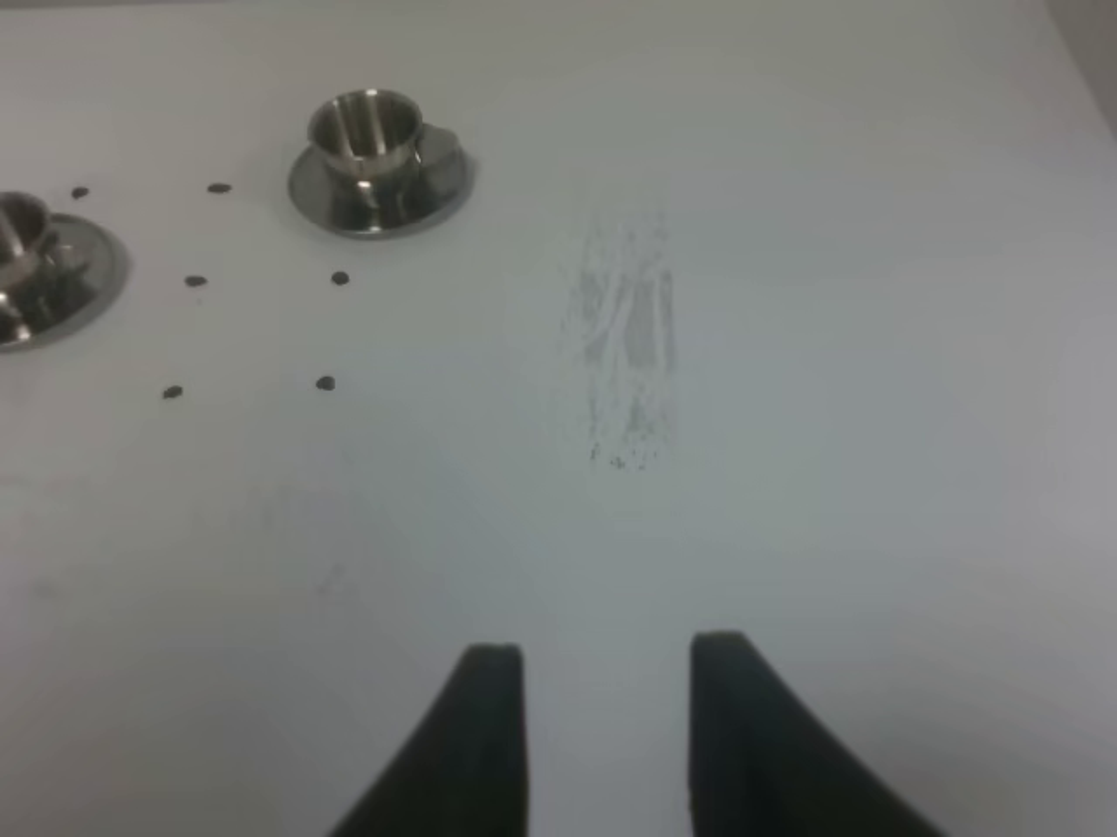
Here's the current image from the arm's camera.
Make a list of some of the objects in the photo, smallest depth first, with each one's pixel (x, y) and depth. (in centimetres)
1. metal saucer: [84, 271]; 51.7 cm
2. metal saucer: [416, 201]; 54.1 cm
3. metal cup: [370, 138]; 55.5 cm

